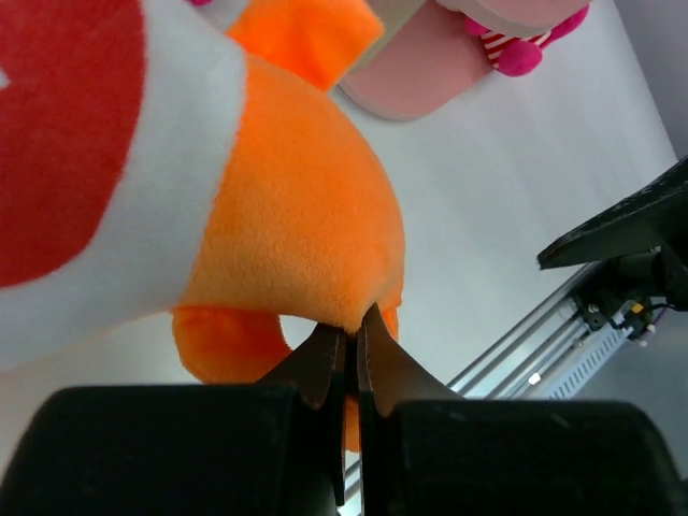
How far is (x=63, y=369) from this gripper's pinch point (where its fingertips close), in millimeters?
298

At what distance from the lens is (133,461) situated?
3.1 cm

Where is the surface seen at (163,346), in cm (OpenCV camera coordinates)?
(-16.0, 7.6, 36.1)

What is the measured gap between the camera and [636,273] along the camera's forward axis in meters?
0.561

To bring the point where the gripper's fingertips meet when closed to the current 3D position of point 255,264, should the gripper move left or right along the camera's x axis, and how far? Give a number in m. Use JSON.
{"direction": "left", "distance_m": 0.024}

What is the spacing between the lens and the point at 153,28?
82 mm

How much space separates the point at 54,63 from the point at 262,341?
7.9 centimetres

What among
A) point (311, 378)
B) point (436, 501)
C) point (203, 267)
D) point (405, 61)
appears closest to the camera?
point (436, 501)

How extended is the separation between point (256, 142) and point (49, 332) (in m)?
0.065

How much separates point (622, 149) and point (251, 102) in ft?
2.373

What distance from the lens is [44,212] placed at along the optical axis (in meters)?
0.080

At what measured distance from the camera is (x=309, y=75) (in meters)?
0.125

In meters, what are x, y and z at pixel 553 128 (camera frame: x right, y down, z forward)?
(0.286, -0.183, 0.585)

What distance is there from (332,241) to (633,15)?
32.79 inches

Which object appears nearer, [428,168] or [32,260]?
[32,260]

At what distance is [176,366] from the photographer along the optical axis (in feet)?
1.194

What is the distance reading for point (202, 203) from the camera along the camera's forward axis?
9.4cm

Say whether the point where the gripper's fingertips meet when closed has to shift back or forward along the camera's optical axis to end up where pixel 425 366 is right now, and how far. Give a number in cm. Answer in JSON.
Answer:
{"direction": "forward", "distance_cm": 31.8}

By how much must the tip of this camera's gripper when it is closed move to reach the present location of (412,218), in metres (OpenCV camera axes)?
(0.070, -0.064, 0.326)

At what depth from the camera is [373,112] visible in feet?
1.485

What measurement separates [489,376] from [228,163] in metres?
0.482

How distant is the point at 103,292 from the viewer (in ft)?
0.310

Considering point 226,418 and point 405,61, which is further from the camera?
point 405,61

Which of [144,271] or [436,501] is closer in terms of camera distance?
[436,501]

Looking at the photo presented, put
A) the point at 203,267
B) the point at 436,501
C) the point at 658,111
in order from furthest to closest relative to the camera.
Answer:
the point at 658,111 > the point at 203,267 > the point at 436,501

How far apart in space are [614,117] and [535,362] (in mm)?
408

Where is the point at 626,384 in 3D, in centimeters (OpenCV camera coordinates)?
(40.2, 18.3, 60.4)
